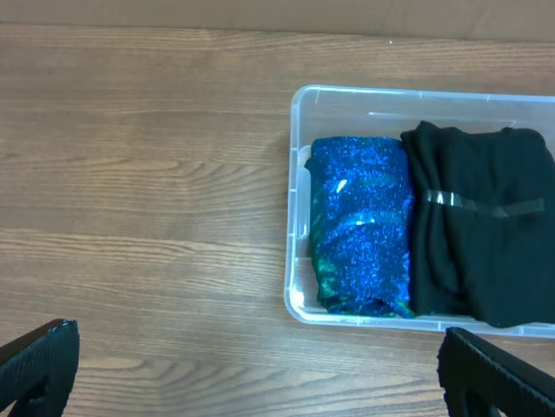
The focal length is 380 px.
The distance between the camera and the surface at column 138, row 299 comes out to 50.6 cm.
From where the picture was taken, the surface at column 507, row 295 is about 37.6 cm away.
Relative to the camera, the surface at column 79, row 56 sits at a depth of 62.3 cm.
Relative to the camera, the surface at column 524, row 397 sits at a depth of 6.8 cm.
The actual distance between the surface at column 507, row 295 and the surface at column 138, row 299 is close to 43.7 cm.
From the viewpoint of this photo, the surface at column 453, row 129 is 43.6 cm away.
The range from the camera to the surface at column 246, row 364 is 48.7 cm.
